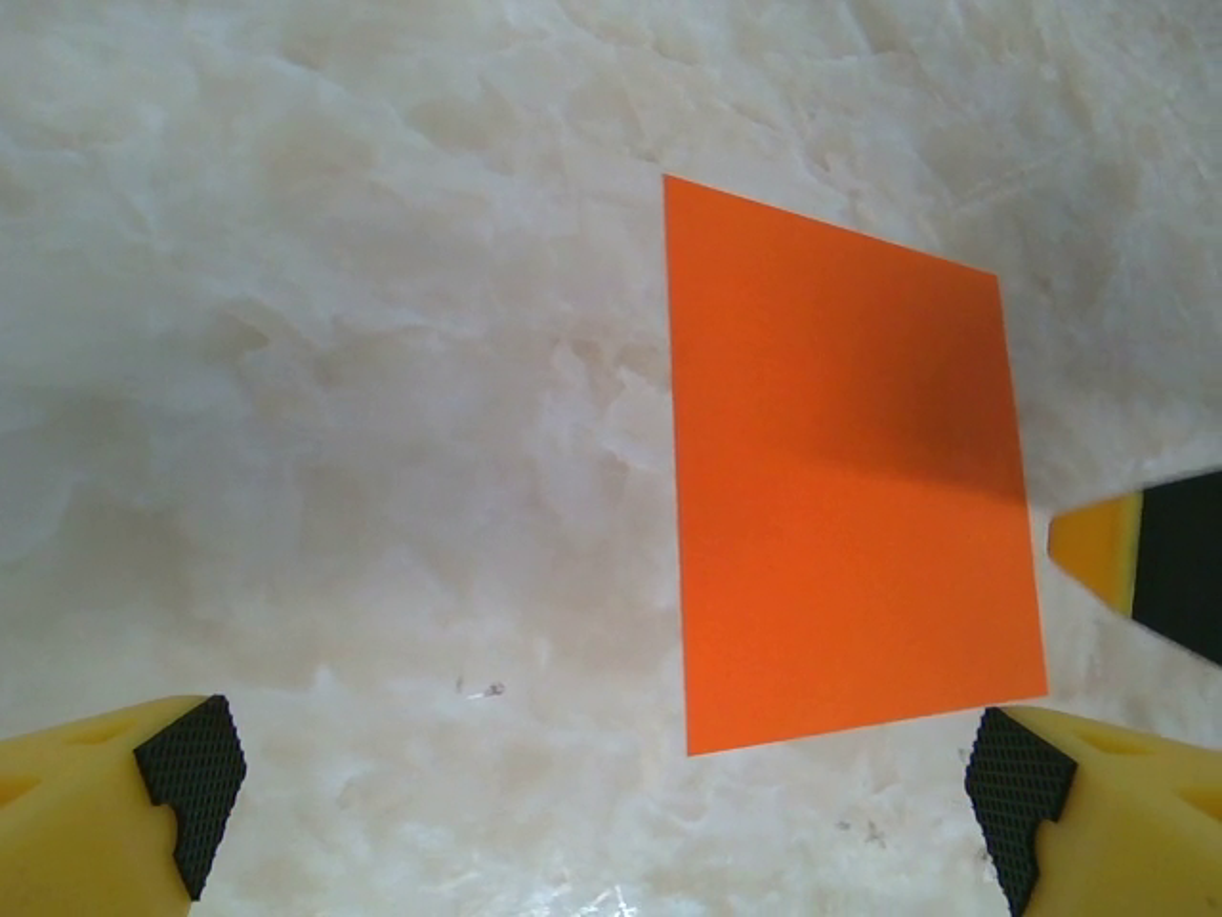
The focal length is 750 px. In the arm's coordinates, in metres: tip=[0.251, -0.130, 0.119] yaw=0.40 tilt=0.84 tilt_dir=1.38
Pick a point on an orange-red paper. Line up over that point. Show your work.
Orange-red paper: at (860, 568)
Spot straight below the gripper: (372, 681)
Error right in the picture ≈ 0.174 m
Error up in the picture ≈ 0.034 m
Picture right, in the arm's axes = (cos(yaw), sin(yaw)) = (cos(0.40), sin(0.40)) = (0.921, 0.389)
Picture up, in the arm's axes = (-sin(yaw), cos(yaw)) = (-0.389, 0.921)
Move = error right × picture right + error up × picture up = 0.174 × (0.921, 0.389) + 0.034 × (-0.389, 0.921) = (0.147, 0.099) m
New position = tip + move = (0.251, -0.130) + (0.147, 0.099) = (0.398, -0.031) m
Length of the move = √(0.147² + 0.099²) = 0.177 m
Already lined up (within 0.02 m)? 0.177 ≥ 0.02, so no
